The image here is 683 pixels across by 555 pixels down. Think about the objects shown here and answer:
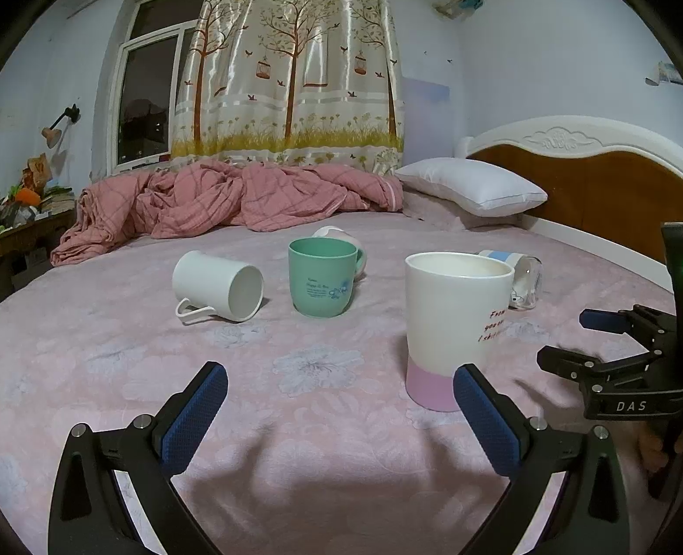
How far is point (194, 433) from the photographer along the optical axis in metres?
0.068

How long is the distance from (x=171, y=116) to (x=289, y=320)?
1.529 m

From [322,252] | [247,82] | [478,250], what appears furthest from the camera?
[247,82]

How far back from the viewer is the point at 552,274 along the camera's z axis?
0.453 m

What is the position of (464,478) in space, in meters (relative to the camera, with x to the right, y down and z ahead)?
(0.075, 0.120, 0.115)

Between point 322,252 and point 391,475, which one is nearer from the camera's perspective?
point 391,475

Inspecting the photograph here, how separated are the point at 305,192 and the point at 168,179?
588 mm

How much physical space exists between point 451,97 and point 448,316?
5.568 ft

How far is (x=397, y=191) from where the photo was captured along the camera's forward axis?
3.820ft

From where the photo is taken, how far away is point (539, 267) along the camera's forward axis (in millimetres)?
311

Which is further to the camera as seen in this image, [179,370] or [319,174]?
[319,174]

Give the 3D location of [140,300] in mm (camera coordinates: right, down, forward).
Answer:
(-335, 36, 356)

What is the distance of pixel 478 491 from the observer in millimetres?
105

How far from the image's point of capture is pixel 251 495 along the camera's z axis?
4.22 inches

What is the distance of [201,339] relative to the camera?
0.882ft

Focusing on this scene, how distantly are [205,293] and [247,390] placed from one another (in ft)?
0.493

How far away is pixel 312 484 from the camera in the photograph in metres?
0.120

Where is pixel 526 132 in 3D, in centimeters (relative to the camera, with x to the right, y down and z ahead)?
(84.5, -67.1, 88.0)

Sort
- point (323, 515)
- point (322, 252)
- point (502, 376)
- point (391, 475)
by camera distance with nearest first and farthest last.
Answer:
point (323, 515) → point (391, 475) → point (502, 376) → point (322, 252)

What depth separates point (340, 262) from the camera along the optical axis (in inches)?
12.40

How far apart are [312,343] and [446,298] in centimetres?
16.5

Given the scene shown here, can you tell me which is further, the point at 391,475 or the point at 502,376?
the point at 502,376

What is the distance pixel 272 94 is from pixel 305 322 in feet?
4.163
